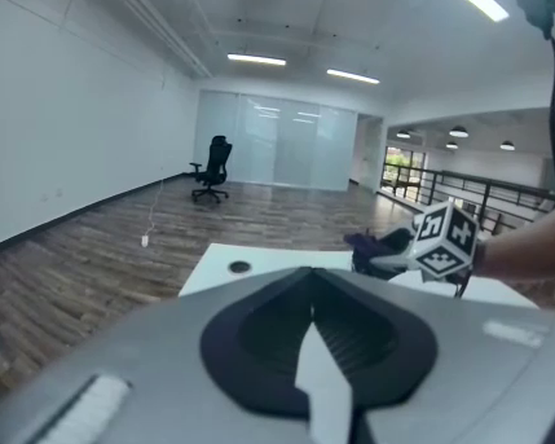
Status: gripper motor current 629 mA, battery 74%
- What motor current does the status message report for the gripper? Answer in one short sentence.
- The gripper motor current is 629 mA.
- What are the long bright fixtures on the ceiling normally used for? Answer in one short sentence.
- They are used to light up the room.
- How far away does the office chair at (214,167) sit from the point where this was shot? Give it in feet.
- Roughly 9.7 feet
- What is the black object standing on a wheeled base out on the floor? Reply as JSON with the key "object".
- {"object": "office chair"}
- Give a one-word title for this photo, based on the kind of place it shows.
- Office
